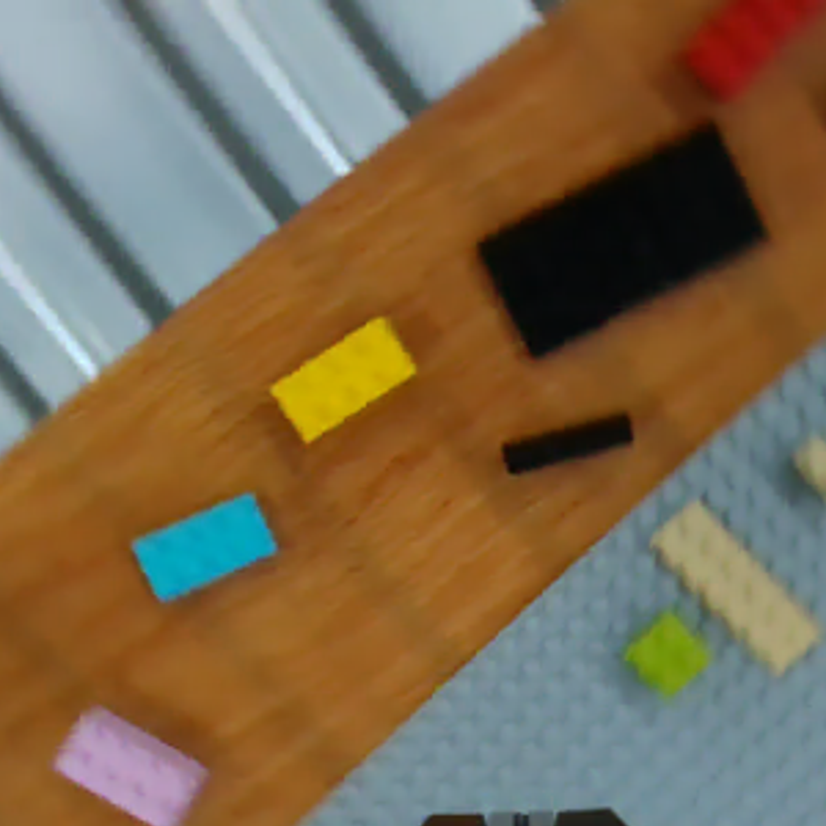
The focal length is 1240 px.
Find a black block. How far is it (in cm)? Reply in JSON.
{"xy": [651, 224], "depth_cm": 29.7}
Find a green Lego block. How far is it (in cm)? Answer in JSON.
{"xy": [670, 656], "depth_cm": 30.8}
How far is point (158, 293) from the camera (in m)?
0.308
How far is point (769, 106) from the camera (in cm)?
29.9
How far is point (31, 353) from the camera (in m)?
0.311
